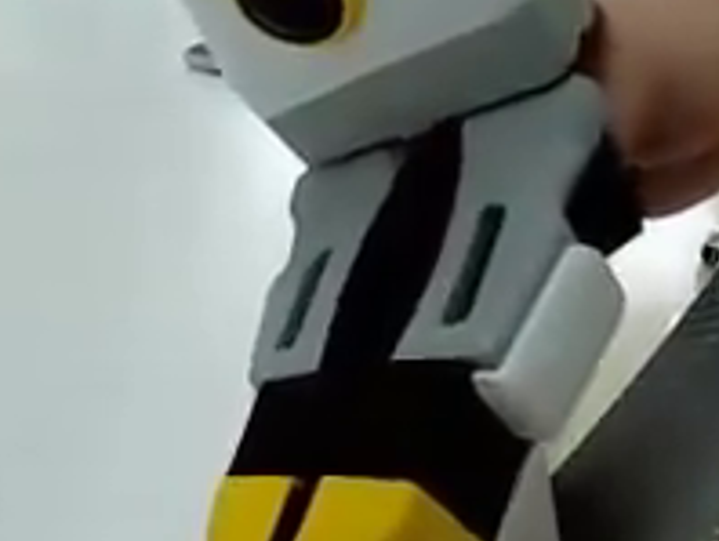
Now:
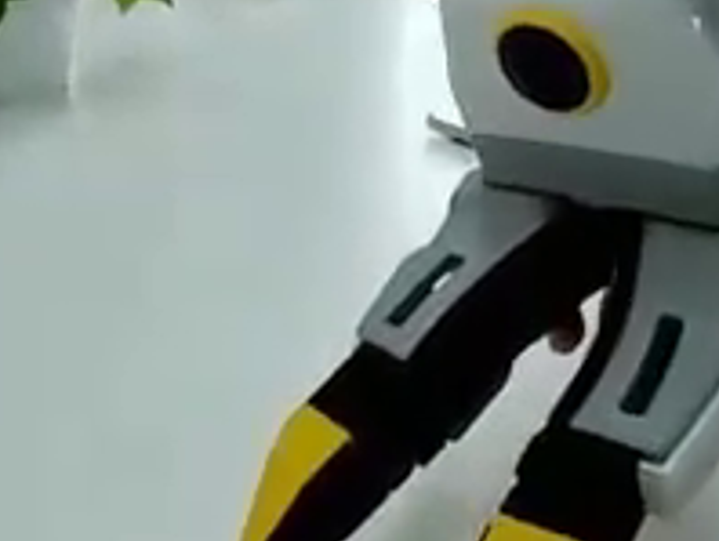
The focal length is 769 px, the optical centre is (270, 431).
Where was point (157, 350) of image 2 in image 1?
out of view
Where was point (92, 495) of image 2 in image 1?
out of view
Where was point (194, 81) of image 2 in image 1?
out of view
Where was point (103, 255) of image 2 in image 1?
out of view
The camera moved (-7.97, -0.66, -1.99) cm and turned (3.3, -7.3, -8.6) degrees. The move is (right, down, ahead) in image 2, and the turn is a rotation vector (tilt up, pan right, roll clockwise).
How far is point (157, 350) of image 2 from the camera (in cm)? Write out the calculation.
Same point in image 1: out of view, so can't triangulate
Depth ≈ 30.8 cm
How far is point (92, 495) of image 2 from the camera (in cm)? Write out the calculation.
Same point in image 1: out of view, so can't triangulate
Depth ≈ 24.0 cm
